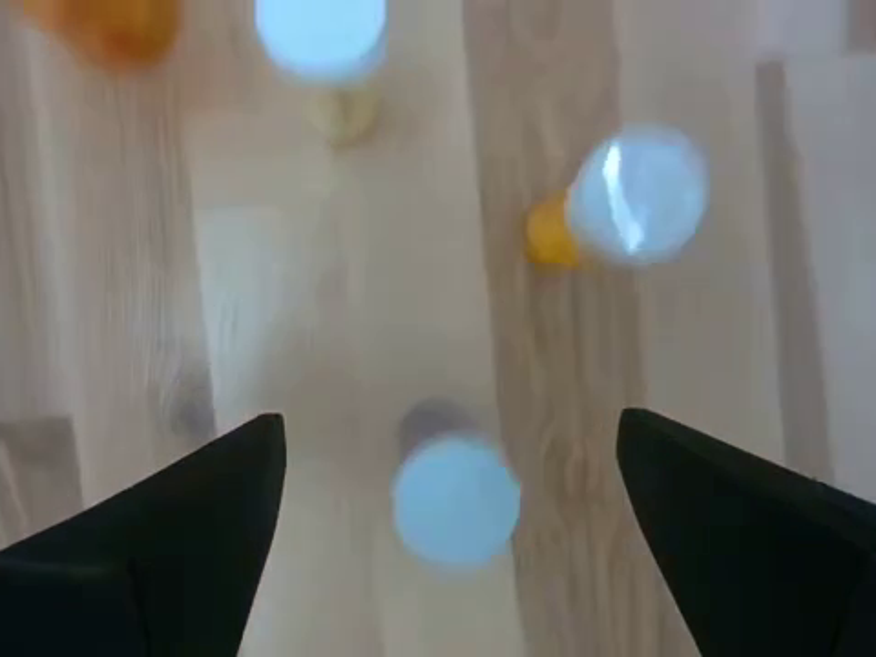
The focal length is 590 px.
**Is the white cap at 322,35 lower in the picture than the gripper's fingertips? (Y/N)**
N

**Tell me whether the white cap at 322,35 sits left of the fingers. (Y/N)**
Y

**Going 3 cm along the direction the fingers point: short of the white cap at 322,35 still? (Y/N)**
Y

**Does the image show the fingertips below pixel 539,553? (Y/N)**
N

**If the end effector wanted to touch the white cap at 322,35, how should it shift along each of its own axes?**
2.5 cm left, then 7.2 cm up, then 4.0 cm forward

